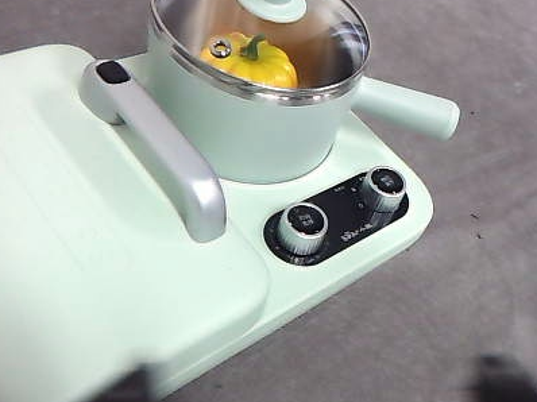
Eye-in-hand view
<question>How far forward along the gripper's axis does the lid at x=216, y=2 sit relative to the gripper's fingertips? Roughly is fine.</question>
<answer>38 cm</answer>
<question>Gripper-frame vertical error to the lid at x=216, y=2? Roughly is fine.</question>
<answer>7 cm up</answer>
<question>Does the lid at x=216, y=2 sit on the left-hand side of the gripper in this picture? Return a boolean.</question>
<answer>True</answer>
